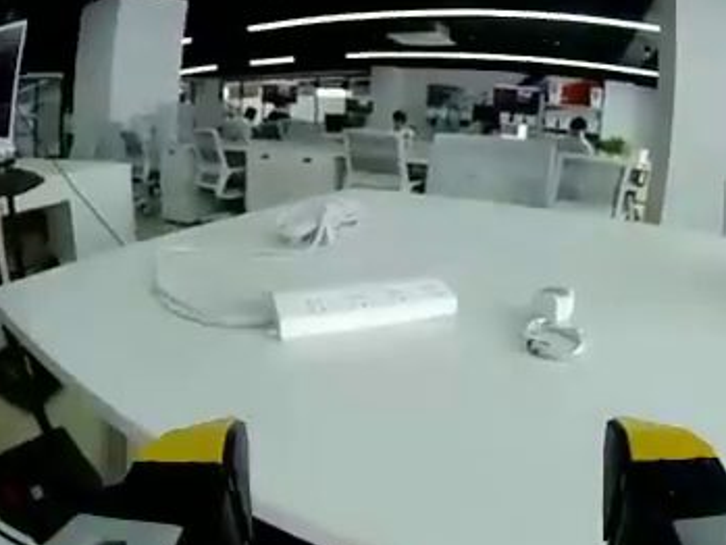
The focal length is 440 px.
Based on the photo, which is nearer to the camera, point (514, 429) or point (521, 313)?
point (514, 429)

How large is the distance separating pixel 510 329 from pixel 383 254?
30.0 cm

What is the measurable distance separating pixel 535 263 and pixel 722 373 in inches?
15.40

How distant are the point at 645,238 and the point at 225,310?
2.953ft

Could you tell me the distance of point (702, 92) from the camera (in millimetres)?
1957

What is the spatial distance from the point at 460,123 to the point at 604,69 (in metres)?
1.89

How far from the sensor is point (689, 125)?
2.07m

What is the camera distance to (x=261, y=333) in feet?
1.48

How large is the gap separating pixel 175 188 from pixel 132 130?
0.99m

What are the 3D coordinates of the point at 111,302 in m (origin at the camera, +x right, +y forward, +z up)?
(-0.324, 0.498, -0.044)

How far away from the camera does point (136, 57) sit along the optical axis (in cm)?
407.3

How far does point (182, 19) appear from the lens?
4407 millimetres

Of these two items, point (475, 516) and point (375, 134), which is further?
point (375, 134)

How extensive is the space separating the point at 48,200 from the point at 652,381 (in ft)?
7.42

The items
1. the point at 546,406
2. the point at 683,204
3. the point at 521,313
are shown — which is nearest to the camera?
the point at 546,406

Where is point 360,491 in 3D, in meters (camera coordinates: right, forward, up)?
(-0.005, 0.249, -0.136)

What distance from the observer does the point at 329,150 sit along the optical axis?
3.02 m

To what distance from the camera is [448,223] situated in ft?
3.11

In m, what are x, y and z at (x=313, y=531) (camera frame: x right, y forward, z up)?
(-0.034, 0.223, -0.150)

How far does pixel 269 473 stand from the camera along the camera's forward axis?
0.26m

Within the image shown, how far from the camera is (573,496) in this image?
230 millimetres

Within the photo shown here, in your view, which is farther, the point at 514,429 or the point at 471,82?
the point at 471,82

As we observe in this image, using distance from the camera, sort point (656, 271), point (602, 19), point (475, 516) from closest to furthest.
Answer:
point (475, 516) < point (656, 271) < point (602, 19)
